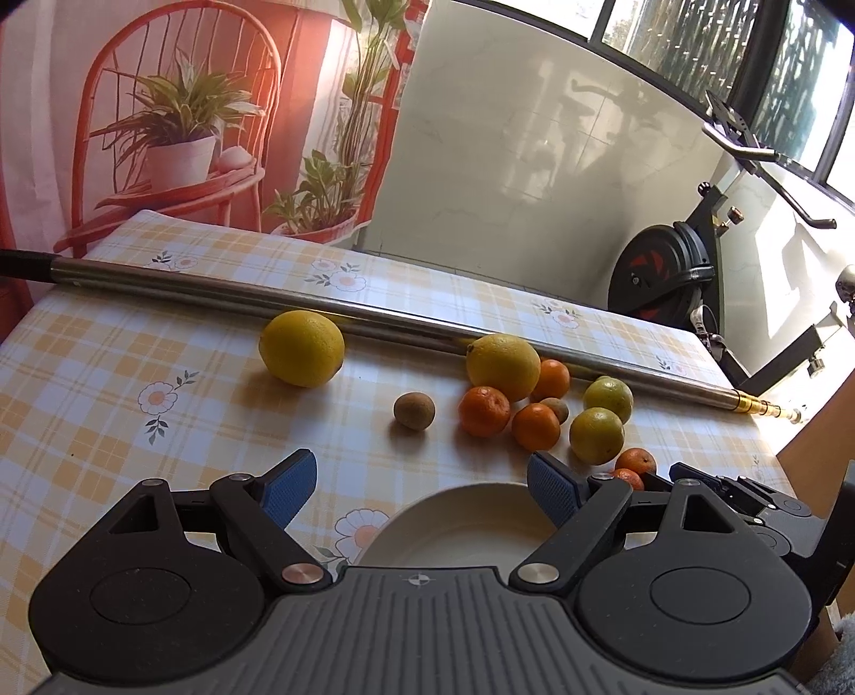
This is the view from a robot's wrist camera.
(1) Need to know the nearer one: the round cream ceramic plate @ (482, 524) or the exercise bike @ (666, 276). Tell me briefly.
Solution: It's the round cream ceramic plate.
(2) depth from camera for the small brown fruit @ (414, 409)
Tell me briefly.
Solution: Roughly 0.276 m from the viewpoint.
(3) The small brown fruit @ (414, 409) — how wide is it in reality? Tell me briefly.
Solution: About 0.029 m across.
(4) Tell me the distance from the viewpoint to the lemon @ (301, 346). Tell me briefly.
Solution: That's 0.258 m.
